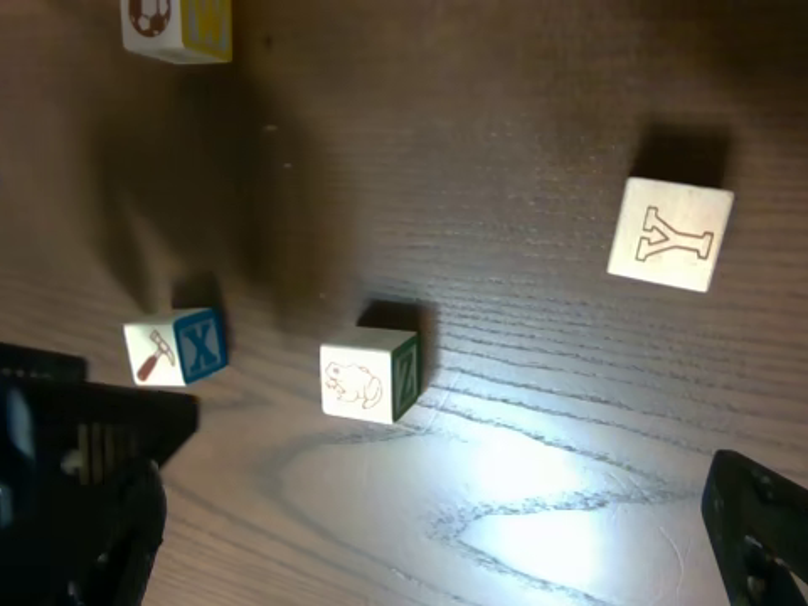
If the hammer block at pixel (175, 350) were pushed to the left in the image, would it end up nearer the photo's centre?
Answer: no
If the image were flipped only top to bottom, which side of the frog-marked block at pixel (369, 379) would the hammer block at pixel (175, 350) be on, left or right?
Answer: left
